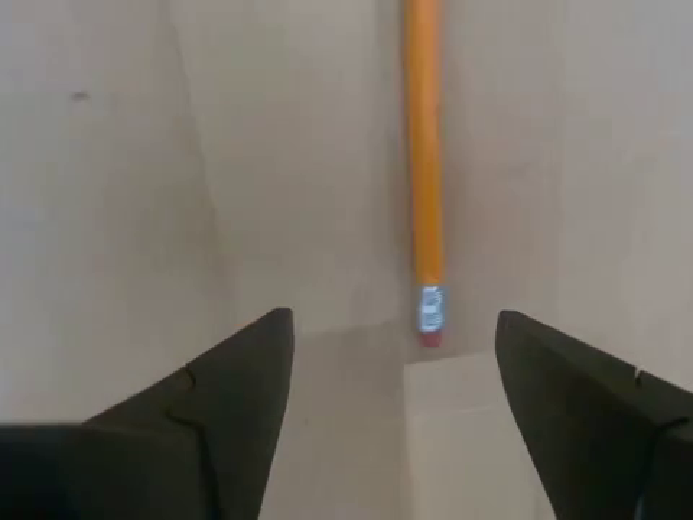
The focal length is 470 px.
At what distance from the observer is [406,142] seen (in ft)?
0.388

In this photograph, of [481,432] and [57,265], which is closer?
[57,265]

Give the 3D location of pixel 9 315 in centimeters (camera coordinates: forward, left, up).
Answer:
(12.4, 8.9, -1.5)

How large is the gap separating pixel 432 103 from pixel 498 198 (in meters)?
0.031

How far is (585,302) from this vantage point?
136 mm

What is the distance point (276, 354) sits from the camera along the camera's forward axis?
88mm

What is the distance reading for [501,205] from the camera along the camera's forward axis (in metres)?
0.125

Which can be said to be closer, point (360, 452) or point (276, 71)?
point (276, 71)

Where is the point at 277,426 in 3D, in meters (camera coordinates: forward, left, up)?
(0.093, 0.013, -0.033)

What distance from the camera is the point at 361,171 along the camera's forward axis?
0.119 m

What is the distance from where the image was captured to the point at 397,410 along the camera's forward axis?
14.3 centimetres

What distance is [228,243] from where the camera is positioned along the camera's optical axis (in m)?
0.123

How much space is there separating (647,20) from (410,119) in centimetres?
6.3

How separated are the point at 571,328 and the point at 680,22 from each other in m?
0.085

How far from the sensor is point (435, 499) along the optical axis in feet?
0.506

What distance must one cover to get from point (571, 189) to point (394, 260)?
0.051 metres

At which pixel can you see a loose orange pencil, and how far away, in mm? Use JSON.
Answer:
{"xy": [423, 159], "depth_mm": 117}
